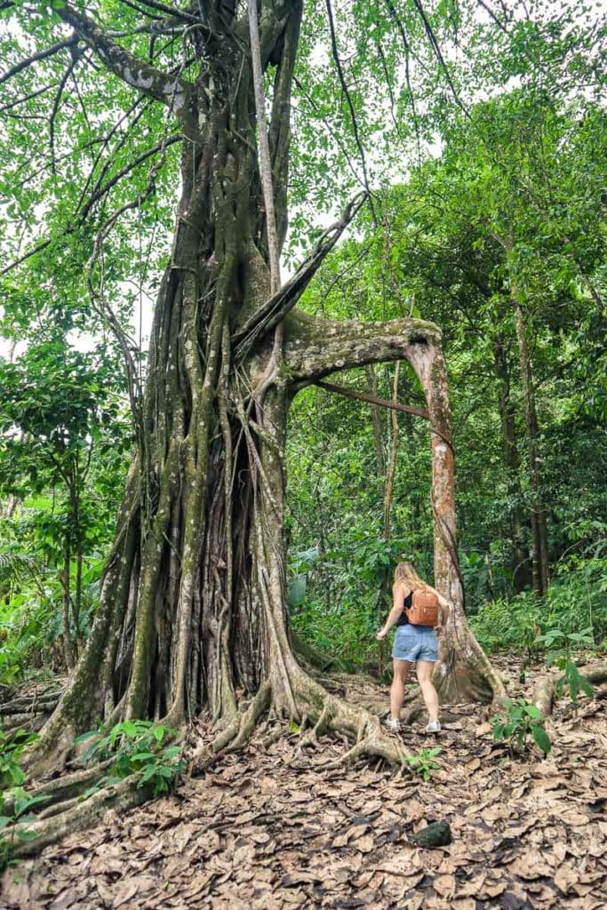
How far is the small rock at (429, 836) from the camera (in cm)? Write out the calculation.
Edge pixels: (411, 839), (451, 832)
True size ~ 17.4 cm
Size in pixels = sqrt((451 - 411)**2 + (839 - 832)**2) = 41 px
Focal length ~ 600 px
Distance from the camera = focal length * true size / size in pixels = 600 * 17.4 / 41 = 254.6 cm
